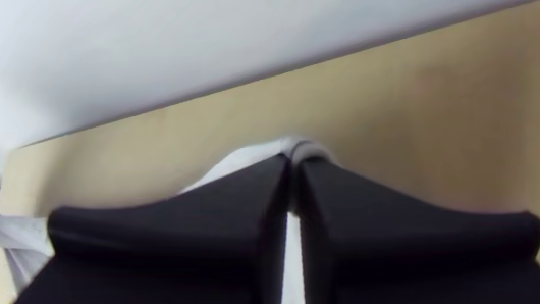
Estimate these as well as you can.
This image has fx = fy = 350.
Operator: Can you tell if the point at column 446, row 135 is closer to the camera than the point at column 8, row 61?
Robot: Yes.
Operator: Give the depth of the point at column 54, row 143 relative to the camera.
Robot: 0.55 m.
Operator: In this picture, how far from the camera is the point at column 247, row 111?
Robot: 0.33 m.
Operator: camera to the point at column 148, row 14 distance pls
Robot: 0.30 m.
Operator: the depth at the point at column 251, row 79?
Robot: 0.39 m.
